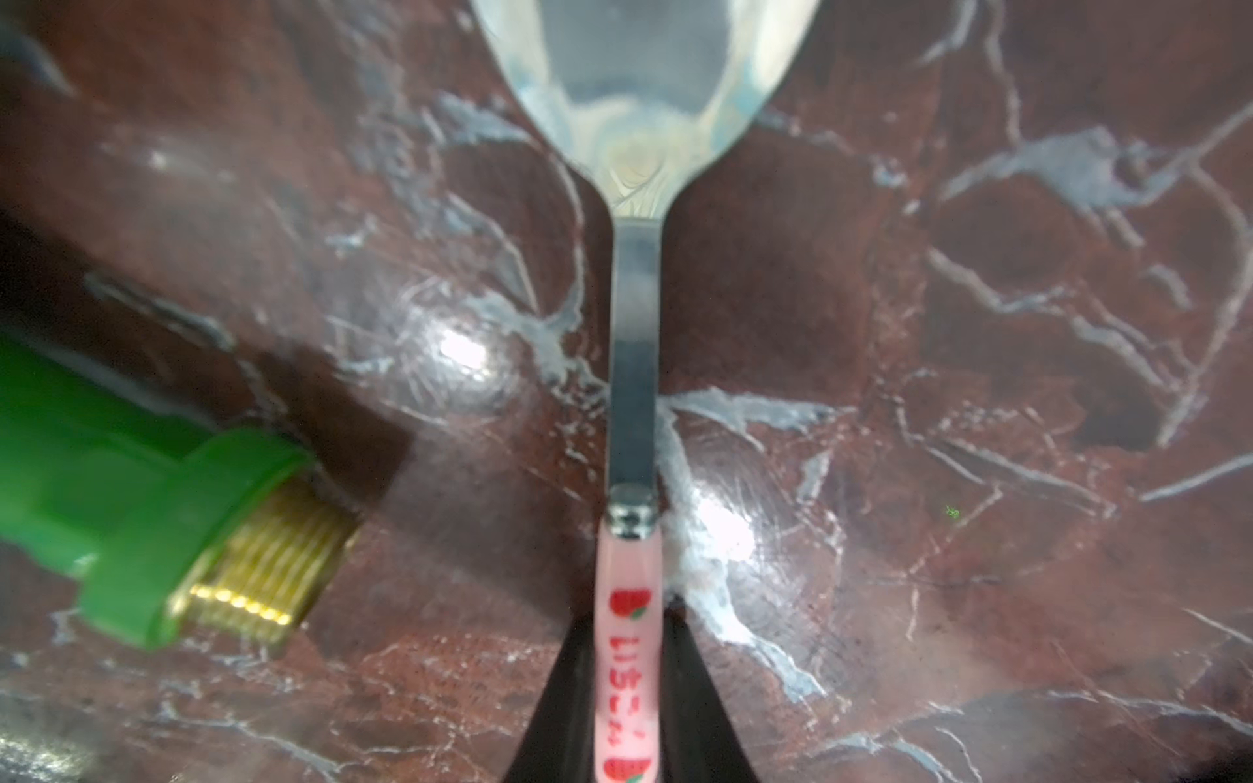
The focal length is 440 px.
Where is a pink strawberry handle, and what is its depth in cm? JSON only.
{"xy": [633, 699], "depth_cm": 8.1}
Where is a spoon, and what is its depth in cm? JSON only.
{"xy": [641, 83], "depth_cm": 5.0}
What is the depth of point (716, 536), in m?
0.081
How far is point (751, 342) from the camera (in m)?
0.065
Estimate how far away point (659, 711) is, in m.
0.083
